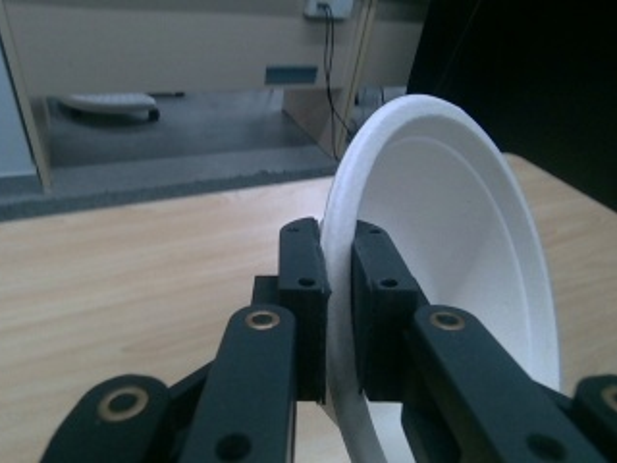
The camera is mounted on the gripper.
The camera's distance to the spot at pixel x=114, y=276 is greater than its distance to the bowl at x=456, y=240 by 0.16 meters.
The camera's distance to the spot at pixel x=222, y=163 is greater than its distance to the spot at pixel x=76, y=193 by 0.32 meters.
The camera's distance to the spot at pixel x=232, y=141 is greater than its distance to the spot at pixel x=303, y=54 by 0.36 meters.
